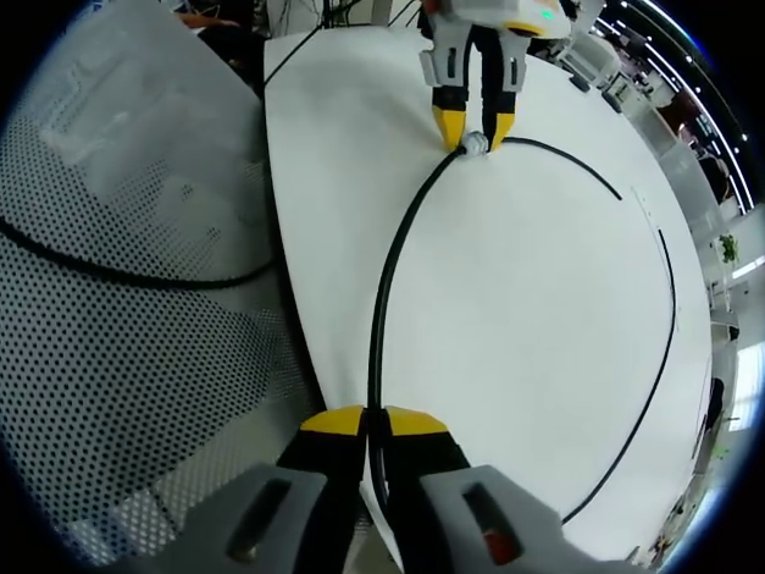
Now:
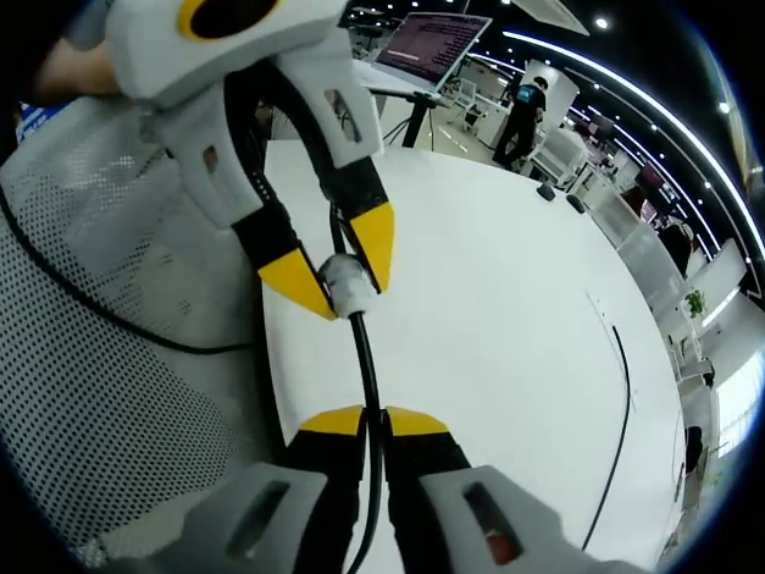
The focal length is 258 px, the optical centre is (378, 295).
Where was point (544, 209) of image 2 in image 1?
[579, 100]
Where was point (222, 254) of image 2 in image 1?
[226, 140]
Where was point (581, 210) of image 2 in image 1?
[618, 110]
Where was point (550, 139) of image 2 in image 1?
[579, 43]
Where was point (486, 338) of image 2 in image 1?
[534, 204]
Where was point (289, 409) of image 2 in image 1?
[309, 282]
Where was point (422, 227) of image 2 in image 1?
hidden
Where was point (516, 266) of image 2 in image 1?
[558, 140]
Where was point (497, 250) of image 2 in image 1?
[535, 122]
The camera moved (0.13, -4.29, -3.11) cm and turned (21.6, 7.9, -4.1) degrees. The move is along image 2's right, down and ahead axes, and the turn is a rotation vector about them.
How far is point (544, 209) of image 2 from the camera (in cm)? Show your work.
Same point in image 1: (579, 100)
Lens distortion: too large to triangulate
Estimated depth ≈ 58.8 cm
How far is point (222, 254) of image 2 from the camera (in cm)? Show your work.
Same point in image 1: (226, 140)
Lens distortion: too large to triangulate
Estimated depth ≈ 24.1 cm
